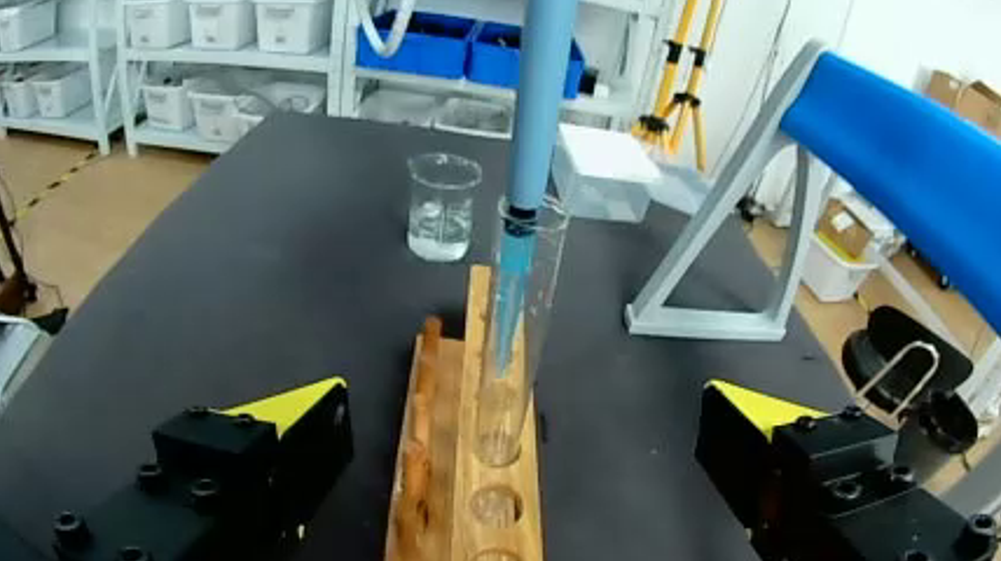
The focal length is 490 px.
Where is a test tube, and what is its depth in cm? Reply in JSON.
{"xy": [532, 234], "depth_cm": 13.3}
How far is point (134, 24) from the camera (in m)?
1.537
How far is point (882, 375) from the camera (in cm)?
89.1
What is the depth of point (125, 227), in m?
1.427
